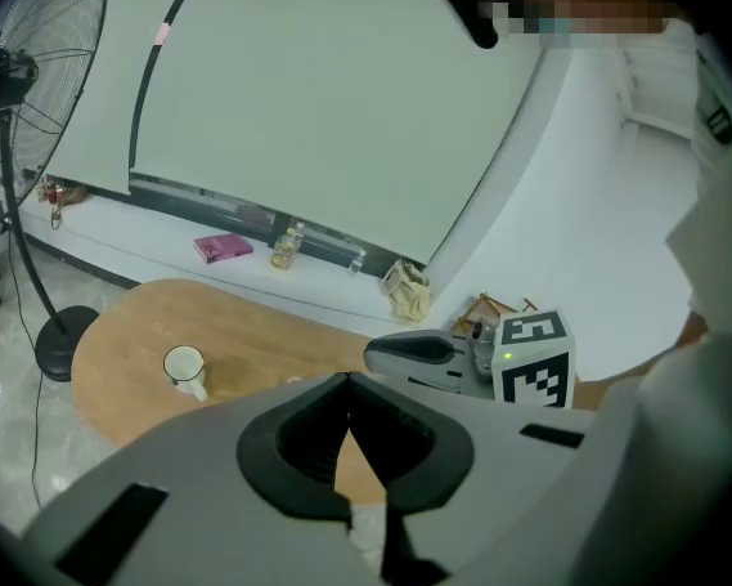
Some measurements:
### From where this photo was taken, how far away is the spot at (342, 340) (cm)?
roughly 63.7 cm

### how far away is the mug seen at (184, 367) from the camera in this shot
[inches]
roughly 10.5 in

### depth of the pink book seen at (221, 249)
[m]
roughly 0.723 m

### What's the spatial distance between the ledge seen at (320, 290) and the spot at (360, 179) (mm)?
roughly 555 mm

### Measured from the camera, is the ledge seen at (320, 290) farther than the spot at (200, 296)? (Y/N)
Y

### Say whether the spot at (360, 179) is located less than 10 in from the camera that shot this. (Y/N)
N

